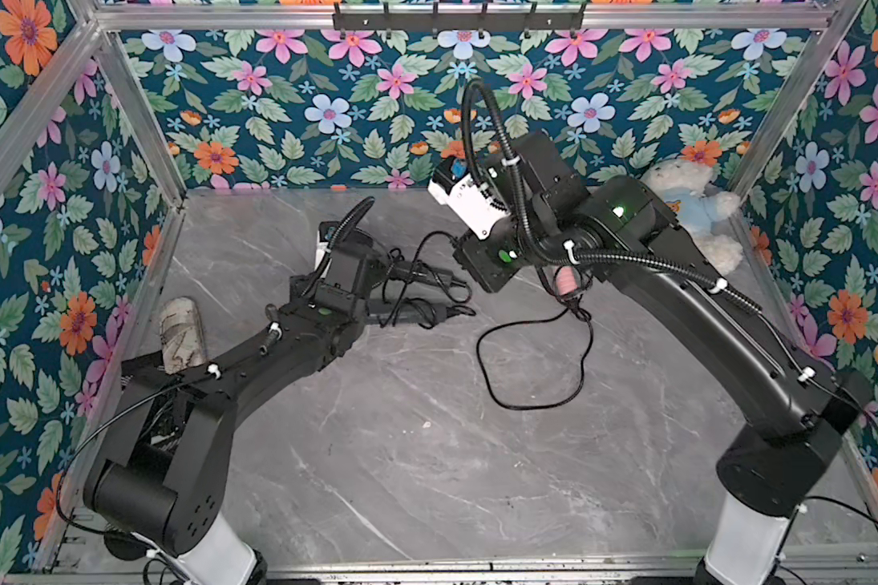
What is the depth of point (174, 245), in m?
1.15
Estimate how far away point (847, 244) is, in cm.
95.4
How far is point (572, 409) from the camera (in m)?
0.93
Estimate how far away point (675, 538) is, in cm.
81.4
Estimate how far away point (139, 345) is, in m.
1.02
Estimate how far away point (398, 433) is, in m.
0.91
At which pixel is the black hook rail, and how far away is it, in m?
(386, 22), 0.934 m
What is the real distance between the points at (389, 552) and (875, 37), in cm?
105.0
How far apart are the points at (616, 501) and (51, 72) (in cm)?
101.9
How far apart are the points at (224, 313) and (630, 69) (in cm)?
84.5
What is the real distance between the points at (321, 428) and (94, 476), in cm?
46.7
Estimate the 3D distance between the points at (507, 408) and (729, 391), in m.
0.48
